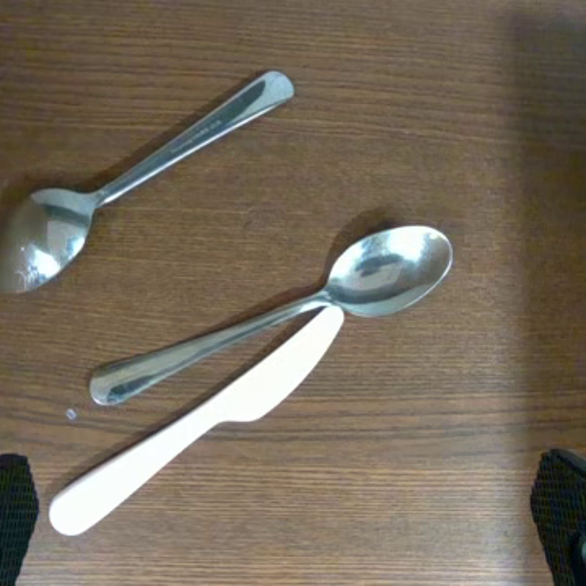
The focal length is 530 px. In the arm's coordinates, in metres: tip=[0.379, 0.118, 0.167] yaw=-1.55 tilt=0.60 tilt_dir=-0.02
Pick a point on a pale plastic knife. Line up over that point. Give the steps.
Pale plastic knife: pixel (241, 404)
Spot straight below the gripper: (275, 408)
Offset right in the picture ≈ -0.017 m
Offset up in the picture ≈ 0.001 m
Picture right, in the arm's axes = (cos(yaw), sin(yaw)) = (cos(-1.55), sin(-1.55)) = (0.021, -1.000)
Picture up, in the arm's axes = (-sin(yaw), cos(yaw)) = (1.000, 0.021)
Move = offset right × picture right + offset up × picture up = -0.017 × (0.021, -1.000) + 0.001 × (1.000, 0.021) = (0.001, 0.017) m
Target = tip + move = (0.379, 0.118) + (0.001, 0.017) = (0.380, 0.135) m
Length of the move = √(0.001² + 0.017²) = 0.017 m
Lined up already (within 0.02 m)? 0.017 < 0.02, so yes
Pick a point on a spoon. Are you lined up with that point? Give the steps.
Spoon: pixel (389, 269)
Spot straight below the gripper: (275, 408)
Offset right in the picture ≈ 0.060 m
Offset up in the picture ≈ 0.072 m
Picture right, in the arm's axes = (cos(yaw), sin(yaw)) = (cos(-1.55), sin(-1.55)) = (0.021, -1.000)
Picture up, in the arm's axes = (-sin(yaw), cos(yaw)) = (1.000, 0.021)
Move = offset right × picture right + offset up × picture up = 0.060 × (0.021, -1.000) + 0.072 × (1.000, 0.021) = (0.073, -0.058) m
Target = tip + move = (0.379, 0.118) + (0.073, -0.058) = (0.452, 0.060) m
Length of the move = √(0.073² + (-0.058)²) = 0.093 m
Lined up (within 0.02 m)? 0.093 ≥ 0.02, so no
